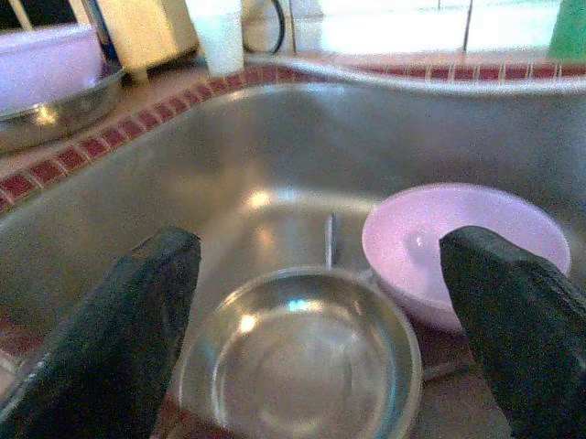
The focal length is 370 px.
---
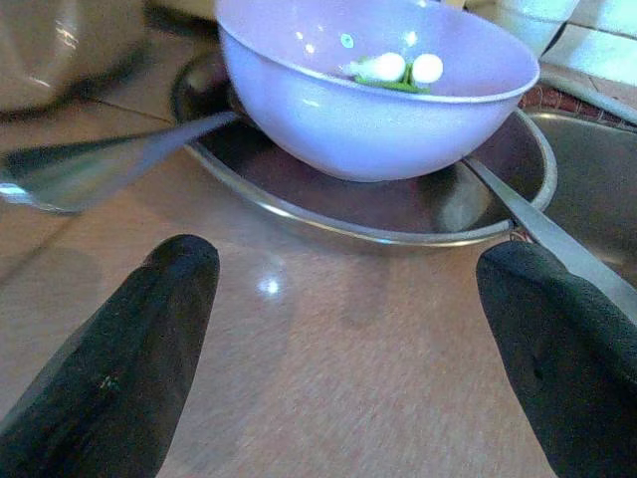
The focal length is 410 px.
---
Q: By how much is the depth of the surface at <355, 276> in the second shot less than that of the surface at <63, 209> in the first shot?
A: 8.9 centimeters
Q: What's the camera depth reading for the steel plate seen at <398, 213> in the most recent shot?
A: 19.1 centimeters
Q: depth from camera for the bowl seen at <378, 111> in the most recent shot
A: 12.7 centimeters
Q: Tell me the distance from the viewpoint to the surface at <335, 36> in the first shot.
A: 40.7 centimeters
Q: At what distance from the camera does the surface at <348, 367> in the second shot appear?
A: 13.6 centimeters
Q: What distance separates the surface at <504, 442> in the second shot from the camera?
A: 12.8 centimeters
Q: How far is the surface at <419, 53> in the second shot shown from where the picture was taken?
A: 21.9 centimeters
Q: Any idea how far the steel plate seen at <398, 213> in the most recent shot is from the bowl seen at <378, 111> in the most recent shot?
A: 7.3 centimeters
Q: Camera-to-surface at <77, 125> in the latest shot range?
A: 18.9 centimeters
